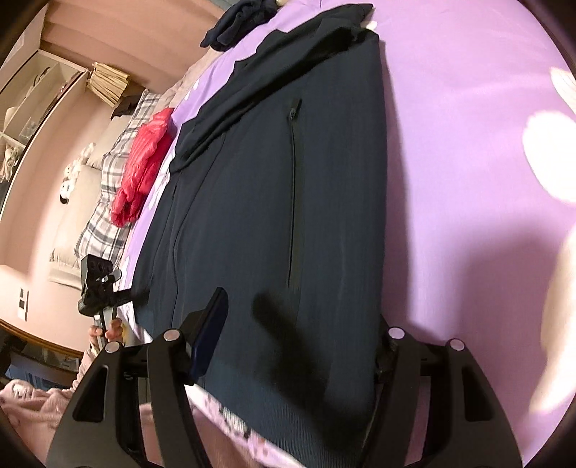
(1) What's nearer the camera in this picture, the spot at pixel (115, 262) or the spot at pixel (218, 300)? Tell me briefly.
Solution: The spot at pixel (218, 300), by the look of it.
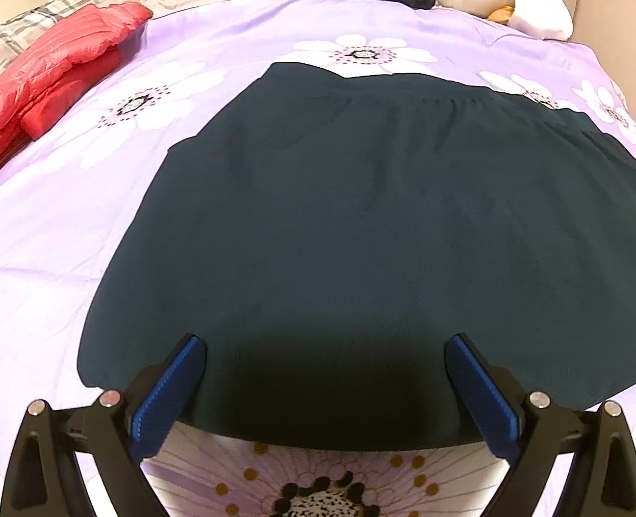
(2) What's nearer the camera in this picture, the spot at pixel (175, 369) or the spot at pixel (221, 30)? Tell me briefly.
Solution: The spot at pixel (175, 369), by the look of it.
